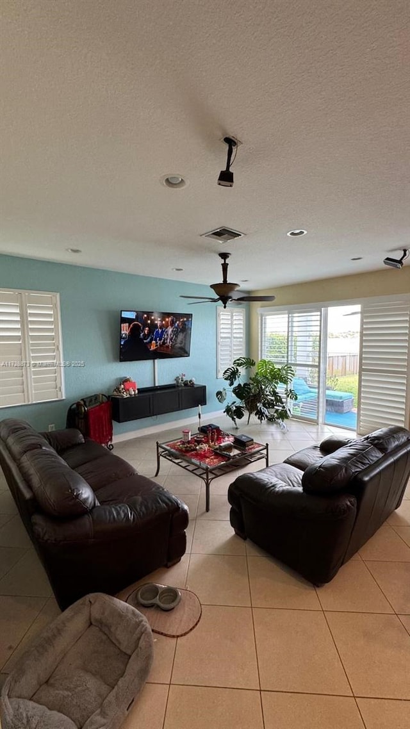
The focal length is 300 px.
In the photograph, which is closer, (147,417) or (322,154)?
(322,154)

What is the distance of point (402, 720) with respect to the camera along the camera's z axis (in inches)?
49.1

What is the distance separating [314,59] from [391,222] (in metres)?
1.90

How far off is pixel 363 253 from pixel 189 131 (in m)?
2.85

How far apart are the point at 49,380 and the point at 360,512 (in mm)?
3737

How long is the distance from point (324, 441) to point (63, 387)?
132 inches

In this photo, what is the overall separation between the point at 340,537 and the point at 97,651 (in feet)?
4.65

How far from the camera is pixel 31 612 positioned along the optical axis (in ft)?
5.74

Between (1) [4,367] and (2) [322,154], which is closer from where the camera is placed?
(2) [322,154]

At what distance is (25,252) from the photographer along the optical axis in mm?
3400

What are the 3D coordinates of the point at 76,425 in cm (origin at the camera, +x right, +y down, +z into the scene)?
(-162, 76, 375)

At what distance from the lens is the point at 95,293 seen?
167 inches

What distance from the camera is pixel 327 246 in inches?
125

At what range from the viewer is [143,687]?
137cm

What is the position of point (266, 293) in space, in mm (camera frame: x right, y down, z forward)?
(1274, -1487, 6176)

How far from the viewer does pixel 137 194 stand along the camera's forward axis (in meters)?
2.00

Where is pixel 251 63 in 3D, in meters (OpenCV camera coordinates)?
(0.17, -1.07, 1.06)

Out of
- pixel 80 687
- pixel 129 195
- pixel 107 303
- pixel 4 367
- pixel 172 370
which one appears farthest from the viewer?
pixel 172 370

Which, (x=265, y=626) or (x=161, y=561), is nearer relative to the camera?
(x=265, y=626)

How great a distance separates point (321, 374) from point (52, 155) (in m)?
4.91

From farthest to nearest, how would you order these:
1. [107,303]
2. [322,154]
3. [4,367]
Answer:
[107,303] → [4,367] → [322,154]

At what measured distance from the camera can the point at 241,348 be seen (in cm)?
647

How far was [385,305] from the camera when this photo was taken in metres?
4.39
